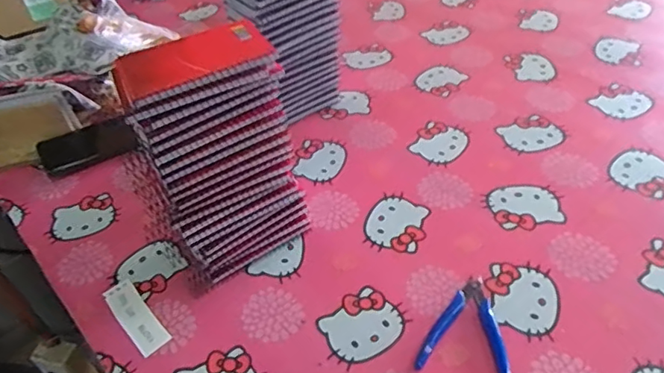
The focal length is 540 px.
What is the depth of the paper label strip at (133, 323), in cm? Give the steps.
Edges: (113, 286), (159, 348)
Physical size across the view ≈ 8.4 cm
Size in pixels = sqrt((159 - 113)^2 + (348 - 286)^2) = 77 px
Depth = focal length * physical size / size in pixels = 540 * 8.4 / 77 = 58.9 cm
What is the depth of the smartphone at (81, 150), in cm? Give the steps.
Edges: (40, 163), (134, 131)
Physical size across the view ≈ 14.5 cm
Size in pixels = sqrt((134 - 40)^2 + (163 - 131)^2) = 99 px
Depth = focal length * physical size / size in pixels = 540 * 14.5 / 99 = 79.1 cm
